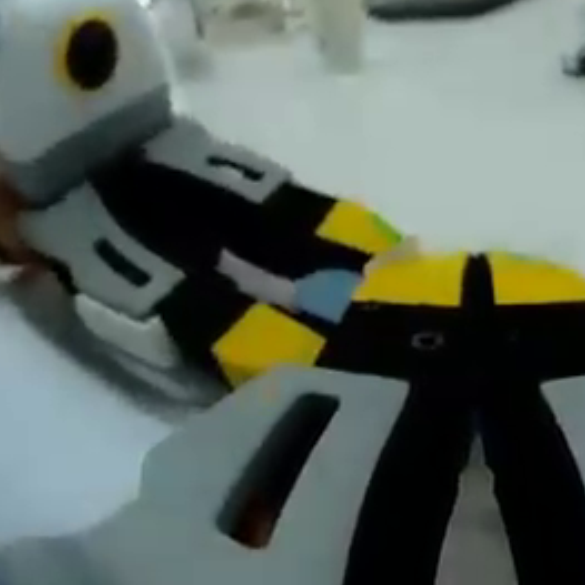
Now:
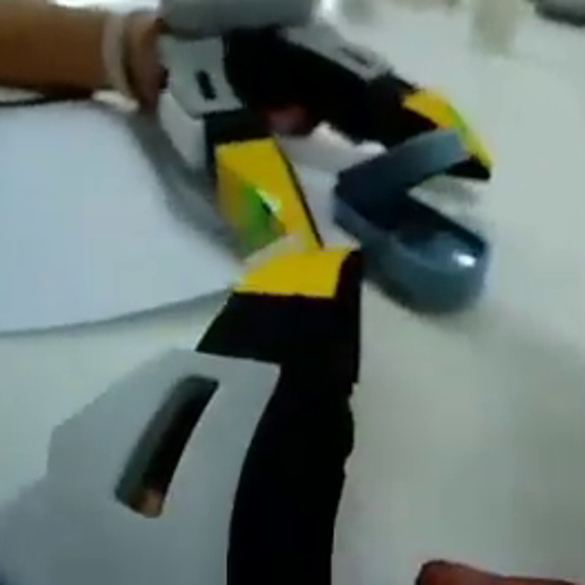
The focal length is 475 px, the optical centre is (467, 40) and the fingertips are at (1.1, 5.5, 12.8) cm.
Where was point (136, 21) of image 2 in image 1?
out of view
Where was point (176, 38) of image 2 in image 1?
[37, 209]
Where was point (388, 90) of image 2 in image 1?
[293, 211]
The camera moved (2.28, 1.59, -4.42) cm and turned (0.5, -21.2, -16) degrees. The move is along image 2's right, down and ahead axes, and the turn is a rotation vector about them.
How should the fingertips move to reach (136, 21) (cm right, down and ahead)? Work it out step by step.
Same point in image 1: out of view, so can't triangulate
Estimated depth ≈ 25.2 cm
Right of the camera ≈ -21.3 cm
Down from the camera ≈ -1.2 cm
Offset = (right, down, depth) − fingertips = (-21.3, -1.2, 25.2) − (1.1, 5.5, 12.8) = (-22.4, -6.7, 12.4) cm
Would closing now pinch that exact spot? no
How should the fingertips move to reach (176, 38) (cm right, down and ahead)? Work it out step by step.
Same point in image 1: (37, 209)
Lens distortion: too large to triangulate
Estimated depth ≈ 18.9 cm
Right of the camera ≈ -13.4 cm
Down from the camera ≈ -0.1 cm
Offset = (right, down, depth) − fingertips = (-13.4, -0.1, 18.9) − (1.1, 5.5, 12.8) = (-14.5, -5.6, 6.1) cm
Would closing now pinch that exact spot? no
